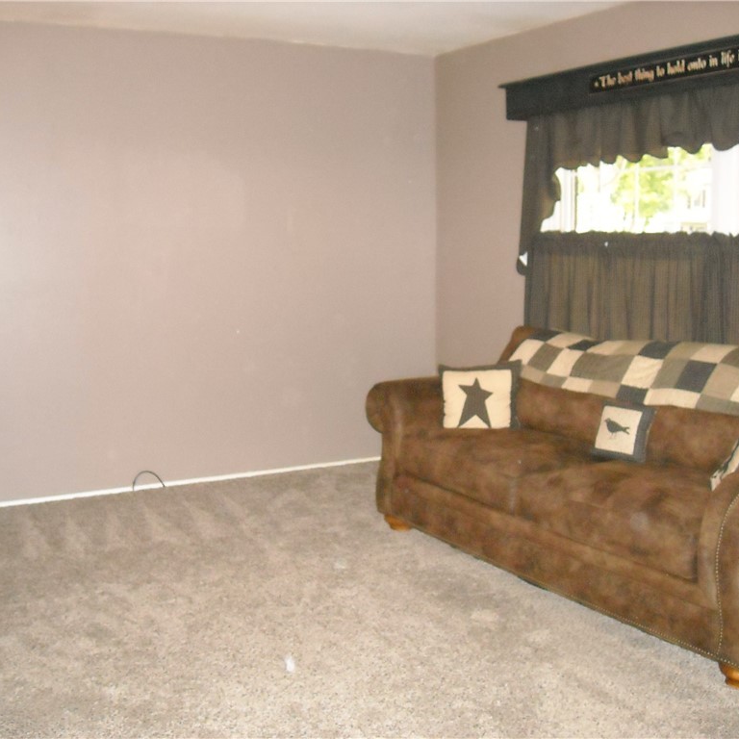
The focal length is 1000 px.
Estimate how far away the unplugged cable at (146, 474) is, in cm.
549.5
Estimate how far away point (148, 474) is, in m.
5.475
